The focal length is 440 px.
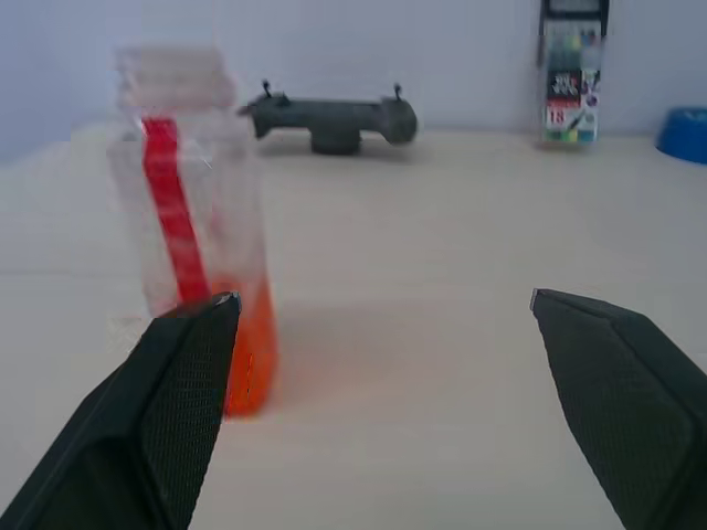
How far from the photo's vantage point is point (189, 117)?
5.58 inches

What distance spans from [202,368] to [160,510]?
0.077 ft

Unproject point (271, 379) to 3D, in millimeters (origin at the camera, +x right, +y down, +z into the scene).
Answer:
(-44, 61, 234)

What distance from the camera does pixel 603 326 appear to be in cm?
7.4

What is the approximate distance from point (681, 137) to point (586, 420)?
0.619 m

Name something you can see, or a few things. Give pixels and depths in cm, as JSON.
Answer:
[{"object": "bottle", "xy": [188, 222], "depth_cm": 15.3}]

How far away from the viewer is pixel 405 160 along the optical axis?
52.7 centimetres

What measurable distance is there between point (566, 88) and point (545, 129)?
0.054 meters

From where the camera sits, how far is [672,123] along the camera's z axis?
55.8cm

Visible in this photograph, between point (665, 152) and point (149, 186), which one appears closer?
point (149, 186)

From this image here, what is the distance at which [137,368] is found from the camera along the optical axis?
6.7 cm

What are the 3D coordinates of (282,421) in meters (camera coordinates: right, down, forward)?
(-0.035, 0.075, 0.211)

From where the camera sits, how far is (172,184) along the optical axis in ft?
0.475

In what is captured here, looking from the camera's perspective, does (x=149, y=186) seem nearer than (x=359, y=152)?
Yes

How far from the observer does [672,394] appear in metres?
0.061

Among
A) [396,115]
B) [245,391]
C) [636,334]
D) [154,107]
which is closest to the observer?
[636,334]

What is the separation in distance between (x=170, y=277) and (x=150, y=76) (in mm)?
70

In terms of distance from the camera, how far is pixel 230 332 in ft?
0.322
